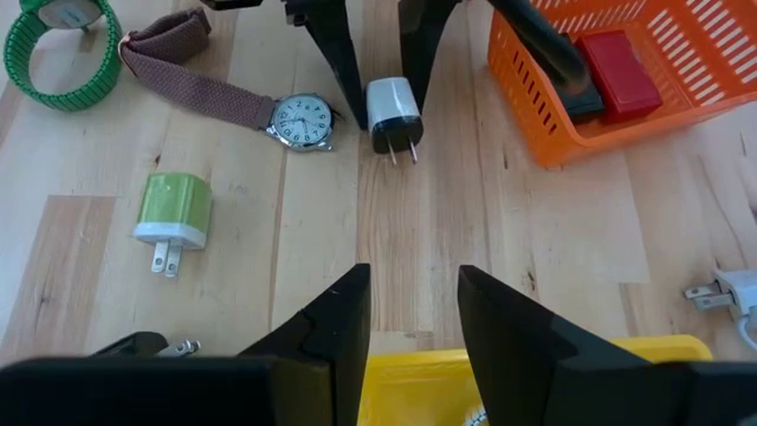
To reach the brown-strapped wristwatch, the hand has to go left.
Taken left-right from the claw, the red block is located 144mm to the right.
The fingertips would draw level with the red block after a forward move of 171mm.
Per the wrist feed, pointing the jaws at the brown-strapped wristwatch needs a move up.
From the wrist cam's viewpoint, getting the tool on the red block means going up.
